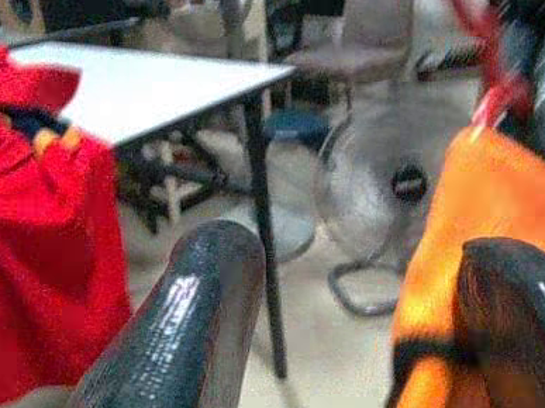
depth reading for the point at (157, 355) - 0.064 m.
less depth (the point at (514, 52) vs the point at (37, 183)) - The point at (514, 52).
farther of the point at (223, 311) and the point at (542, 4) - The point at (542, 4).
the point at (486, 102)-the point at (107, 238) closer to camera - The point at (486, 102).
real distance the point at (223, 311) to the point at (37, 183) - 0.620 m.
